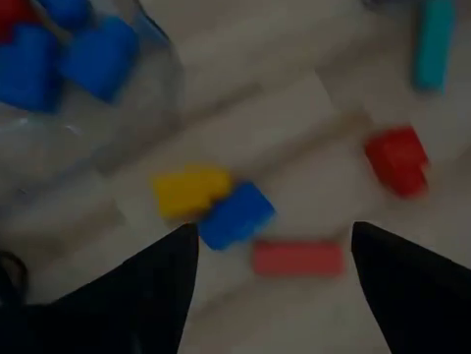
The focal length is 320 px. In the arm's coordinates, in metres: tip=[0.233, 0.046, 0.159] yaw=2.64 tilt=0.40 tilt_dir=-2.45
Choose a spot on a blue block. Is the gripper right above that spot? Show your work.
Blue block: pixel (237, 217)
Where the gripper would land: (237, 208)
Offset right in the image ≈ 0.001 m
Offset up in the image ≈ -0.006 m
Image right, in the arm's axes = (cos(yaw), sin(yaw)) = (cos(2.64), sin(2.64)) = (-0.877, 0.481)
Image up, in the arm's axes = (-sin(yaw), cos(yaw)) = (-0.481, -0.877)
Move = offset right * image right + offset up * image up = 0.001 * (-0.877, 0.481) + (-0.006) * (-0.481, -0.877) = (0.002, 0.006) m
Goal = tip + move = (0.233, 0.046) + (0.002, 0.006) = (0.235, 0.052) m
Distance to move = sqrt(0.002^2 + 0.006^2) = 0.006 m
Lined up (within 0.02 m)? 0.006 < 0.02, so yes
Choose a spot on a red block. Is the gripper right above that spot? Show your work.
Red block: pixel (283, 259)
Where the gripper would land: (237, 208)
Offset right in the image ≈ 0.041 m
Offset up in the image ≈ -0.043 m
Image right, in the arm's axes = (cos(yaw), sin(yaw)) = (cos(2.64), sin(2.64)) = (-0.877, 0.481)
Image up, in the arm's axes = (-sin(yaw), cos(yaw)) = (-0.481, -0.877)
Move = offset right * image right + offset up * image up = 0.041 * (-0.877, 0.481) + (-0.043) * (-0.481, -0.877) = (-0.015, 0.057) m
Goal = tip + move = (0.233, 0.046) + (-0.015, 0.057) = (0.218, 0.103) m
Distance to move = sqrt((-0.015)^2 + 0.057^2) = 0.059 m
Lined up (within 0.02 m)? 0.059 >= 0.02, so no
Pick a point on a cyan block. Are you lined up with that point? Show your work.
Cyan block: pixel (438, 16)
Where the gripper would land: (237, 208)
Offset right in the image ≈ 0.176 m
Offset up in the image ≈ 0.165 m
Image right, in the arm's axes = (cos(yaw), sin(yaw)) = (cos(2.64), sin(2.64)) = (-0.877, 0.481)
Image up, in the arm's axes = (-sin(yaw), cos(yaw)) = (-0.481, -0.877)
Move = offset right * image right + offset up * image up = 0.176 * (-0.877, 0.481) + 0.165 * (-0.481, -0.877) = (-0.234, -0.060) m
Goal = tip + move = (0.233, 0.046) + (-0.234, -0.060) = (-0.001, -0.014) m
Distance to move = sqrt((-0.234)^2 + (-0.060)^2) = 0.242 m
Lined up (within 0.02 m)? 0.242 >= 0.02, so no
